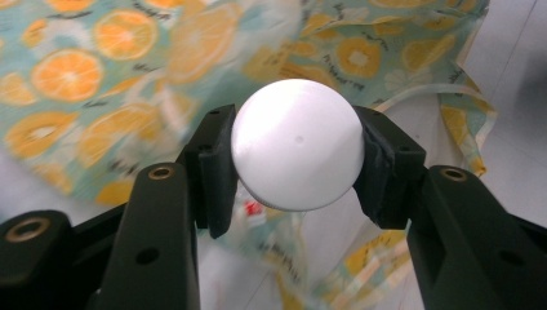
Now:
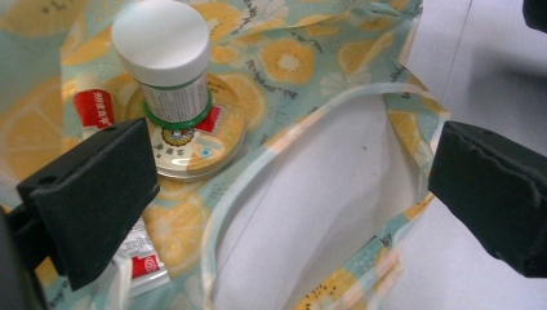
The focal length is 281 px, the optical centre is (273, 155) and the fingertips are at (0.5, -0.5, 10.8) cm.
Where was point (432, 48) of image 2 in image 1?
[489, 49]
